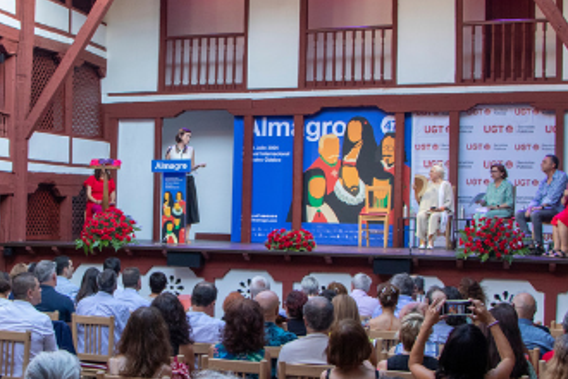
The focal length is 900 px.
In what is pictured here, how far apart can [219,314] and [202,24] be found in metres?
8.18

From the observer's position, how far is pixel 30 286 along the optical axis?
5754mm

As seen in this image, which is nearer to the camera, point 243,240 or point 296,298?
point 296,298

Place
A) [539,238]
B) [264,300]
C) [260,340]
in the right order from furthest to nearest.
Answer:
[539,238], [264,300], [260,340]

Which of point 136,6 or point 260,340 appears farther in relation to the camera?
point 136,6

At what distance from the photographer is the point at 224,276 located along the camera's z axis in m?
12.3

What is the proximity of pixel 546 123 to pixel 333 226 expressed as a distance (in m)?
3.80

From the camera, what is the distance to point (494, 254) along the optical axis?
11.2 metres

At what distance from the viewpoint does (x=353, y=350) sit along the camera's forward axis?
4.17 metres

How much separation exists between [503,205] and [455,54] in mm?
3878

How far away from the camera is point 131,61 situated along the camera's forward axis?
55.0ft

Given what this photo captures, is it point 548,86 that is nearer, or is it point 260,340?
point 260,340

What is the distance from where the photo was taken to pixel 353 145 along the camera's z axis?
15.5 m

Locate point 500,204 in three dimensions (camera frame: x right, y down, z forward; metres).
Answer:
(2.83, 0.20, 12.22)

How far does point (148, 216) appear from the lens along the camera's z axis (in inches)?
658

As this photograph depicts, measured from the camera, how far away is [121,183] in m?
16.8

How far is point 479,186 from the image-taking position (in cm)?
1504

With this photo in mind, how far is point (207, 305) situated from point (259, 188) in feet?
32.0

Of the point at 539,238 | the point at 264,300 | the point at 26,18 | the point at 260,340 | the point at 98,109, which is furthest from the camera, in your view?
the point at 98,109

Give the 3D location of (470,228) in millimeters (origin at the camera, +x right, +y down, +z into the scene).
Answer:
(2335, 490, 11610)

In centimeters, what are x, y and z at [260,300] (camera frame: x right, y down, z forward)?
(-17, 79, 638)

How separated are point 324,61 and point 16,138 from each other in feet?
17.7

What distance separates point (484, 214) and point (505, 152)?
1396mm
